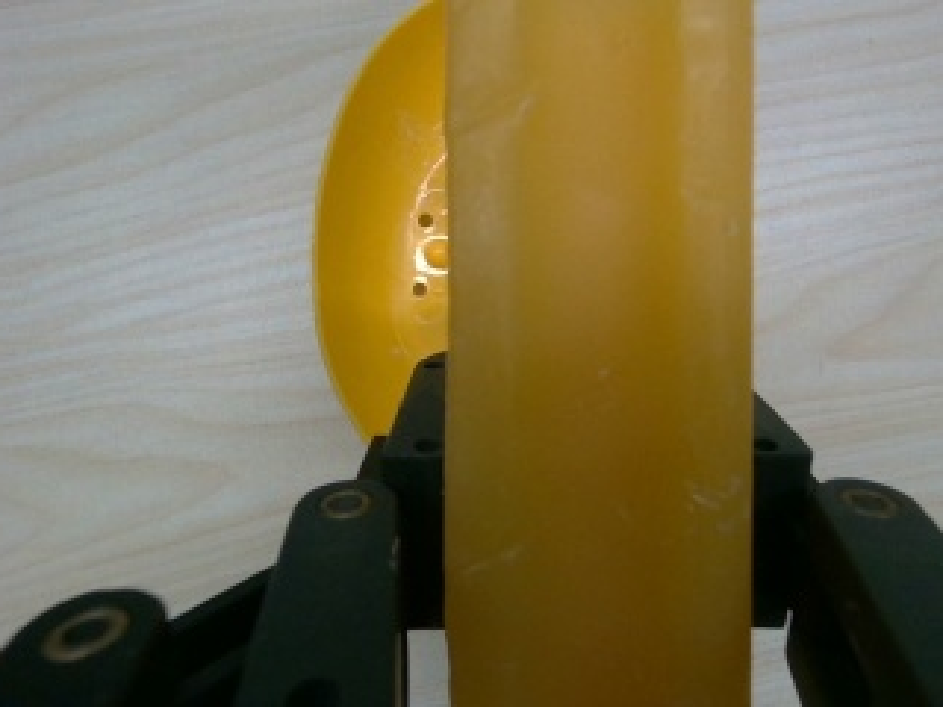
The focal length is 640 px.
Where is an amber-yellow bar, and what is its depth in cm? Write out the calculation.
Pixel: (599, 86)
Endpoints: (452, 353), (749, 353)
Size in the image = 749 - 452 = 297 px
True size ~ 3.2 cm
Distance = focal length * true size / size in the image = 640 * 3.2 / 297 = 6.9 cm
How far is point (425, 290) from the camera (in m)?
0.19
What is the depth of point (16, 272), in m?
0.21
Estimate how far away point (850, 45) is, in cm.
22.5
